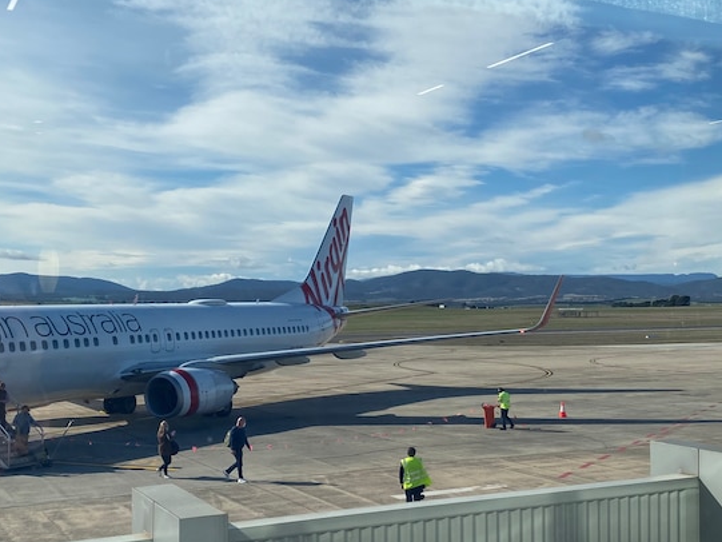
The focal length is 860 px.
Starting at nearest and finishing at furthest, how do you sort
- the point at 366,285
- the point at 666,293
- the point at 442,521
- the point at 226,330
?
the point at 442,521 < the point at 226,330 < the point at 366,285 < the point at 666,293

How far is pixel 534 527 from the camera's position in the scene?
796 centimetres

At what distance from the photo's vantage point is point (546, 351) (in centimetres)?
6695

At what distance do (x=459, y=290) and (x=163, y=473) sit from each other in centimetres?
2196

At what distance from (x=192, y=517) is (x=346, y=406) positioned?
91.2 ft

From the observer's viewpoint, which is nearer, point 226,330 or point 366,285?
point 226,330

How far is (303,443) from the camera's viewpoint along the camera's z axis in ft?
79.4

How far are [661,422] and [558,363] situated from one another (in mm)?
26736

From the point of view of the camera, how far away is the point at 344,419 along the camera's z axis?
97.1 feet

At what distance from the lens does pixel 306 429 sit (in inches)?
1072

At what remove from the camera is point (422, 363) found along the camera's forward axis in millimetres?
56877

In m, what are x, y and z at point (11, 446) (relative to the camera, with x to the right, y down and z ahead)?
(-8.60, 4.32, 20.54)

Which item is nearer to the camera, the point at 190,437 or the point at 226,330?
the point at 190,437

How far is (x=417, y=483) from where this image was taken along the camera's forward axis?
1550 centimetres

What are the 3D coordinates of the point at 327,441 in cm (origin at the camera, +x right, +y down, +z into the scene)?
(-97, 491, 2463)

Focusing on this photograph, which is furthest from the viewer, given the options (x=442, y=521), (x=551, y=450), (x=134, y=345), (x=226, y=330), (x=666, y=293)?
(x=666, y=293)

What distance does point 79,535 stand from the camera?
14004 millimetres

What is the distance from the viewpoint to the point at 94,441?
25075mm

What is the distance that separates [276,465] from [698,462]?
13398 millimetres

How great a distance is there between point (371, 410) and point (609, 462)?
1243cm

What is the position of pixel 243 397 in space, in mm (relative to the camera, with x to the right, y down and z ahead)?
(-5166, 5551, 37349)

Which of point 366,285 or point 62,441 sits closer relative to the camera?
point 62,441

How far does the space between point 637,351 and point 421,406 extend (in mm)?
36329
